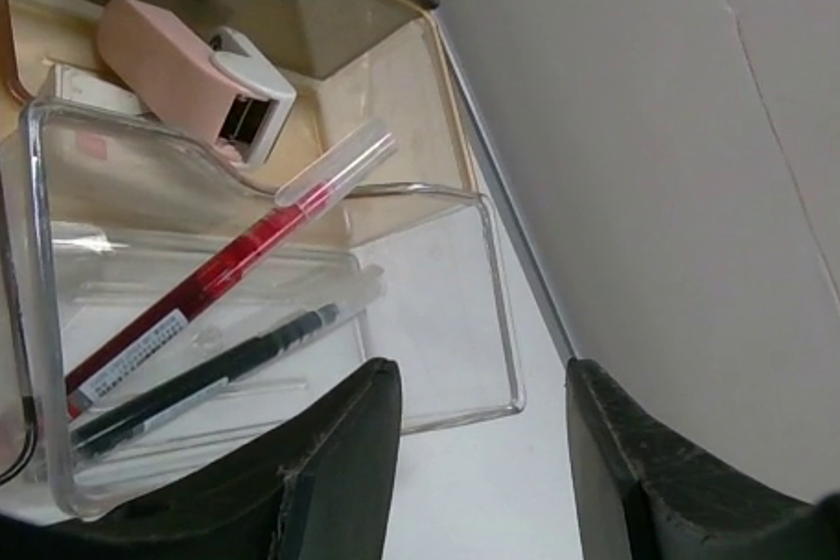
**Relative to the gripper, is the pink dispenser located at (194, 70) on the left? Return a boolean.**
True

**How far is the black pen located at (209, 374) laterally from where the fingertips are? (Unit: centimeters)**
Left 8.3 centimeters

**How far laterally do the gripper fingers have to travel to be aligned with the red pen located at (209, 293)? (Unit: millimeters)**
Left 71 millimeters

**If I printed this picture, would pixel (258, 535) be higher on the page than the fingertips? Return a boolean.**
False

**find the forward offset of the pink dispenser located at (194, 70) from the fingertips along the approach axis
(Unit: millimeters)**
About 88 millimeters

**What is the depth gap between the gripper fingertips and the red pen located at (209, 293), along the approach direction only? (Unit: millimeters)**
About 33 millimeters

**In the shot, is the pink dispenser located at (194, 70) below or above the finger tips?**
Above

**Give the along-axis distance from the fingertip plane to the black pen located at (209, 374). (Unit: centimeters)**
About 3.3 centimeters

